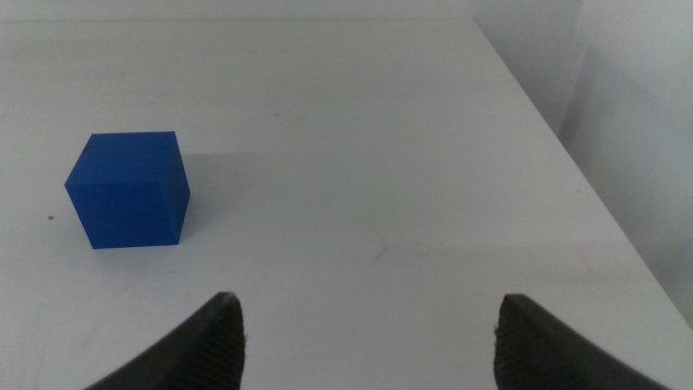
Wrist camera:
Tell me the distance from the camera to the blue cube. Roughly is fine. 11 inches
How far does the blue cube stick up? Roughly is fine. 2 inches
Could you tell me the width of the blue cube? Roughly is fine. 3 inches
